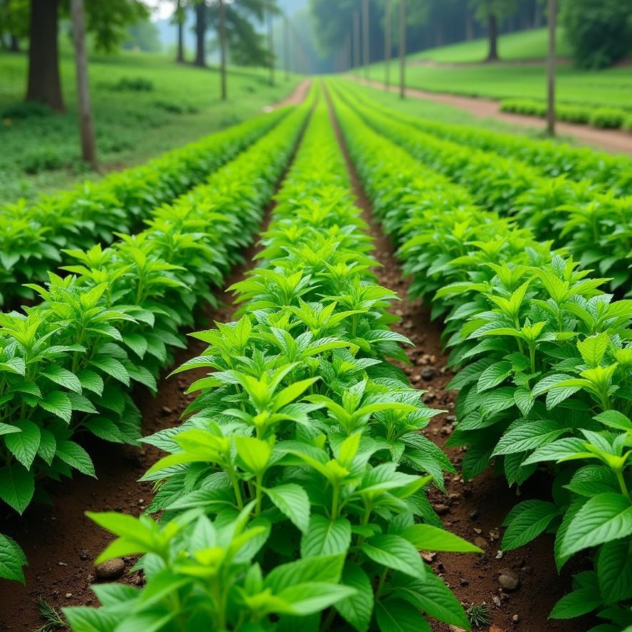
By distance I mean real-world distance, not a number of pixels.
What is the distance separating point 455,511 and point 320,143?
12.3 metres

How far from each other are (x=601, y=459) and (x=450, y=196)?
16.3 ft

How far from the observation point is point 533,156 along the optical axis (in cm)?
1071

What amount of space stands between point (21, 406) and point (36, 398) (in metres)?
0.12

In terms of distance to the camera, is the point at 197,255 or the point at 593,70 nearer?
the point at 197,255

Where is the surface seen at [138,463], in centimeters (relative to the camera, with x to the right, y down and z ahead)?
(-121, 101, 400)

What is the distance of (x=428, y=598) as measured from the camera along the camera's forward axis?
217 centimetres

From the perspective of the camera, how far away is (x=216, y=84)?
3849 centimetres

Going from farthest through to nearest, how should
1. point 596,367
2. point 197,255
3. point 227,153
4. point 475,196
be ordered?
point 227,153, point 475,196, point 197,255, point 596,367

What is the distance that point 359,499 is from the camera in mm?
2218

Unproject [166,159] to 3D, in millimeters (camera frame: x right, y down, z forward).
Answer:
(-2795, -2929, 10821)

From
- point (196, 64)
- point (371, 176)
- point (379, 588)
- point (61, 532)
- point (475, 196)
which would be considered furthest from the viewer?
point (196, 64)

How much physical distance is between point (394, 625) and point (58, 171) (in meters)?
13.1

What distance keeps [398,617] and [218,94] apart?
35.0 metres

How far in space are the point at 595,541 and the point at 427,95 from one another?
142 ft

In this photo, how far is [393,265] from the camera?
818 centimetres

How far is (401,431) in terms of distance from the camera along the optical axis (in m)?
2.72

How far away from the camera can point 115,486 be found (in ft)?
12.3

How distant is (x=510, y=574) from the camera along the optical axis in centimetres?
300

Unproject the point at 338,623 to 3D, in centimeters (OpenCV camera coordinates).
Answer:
(9, 122, 235)

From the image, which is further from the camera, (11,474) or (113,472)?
(113,472)

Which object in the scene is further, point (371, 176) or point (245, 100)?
point (245, 100)

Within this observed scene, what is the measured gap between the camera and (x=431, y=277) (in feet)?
18.5
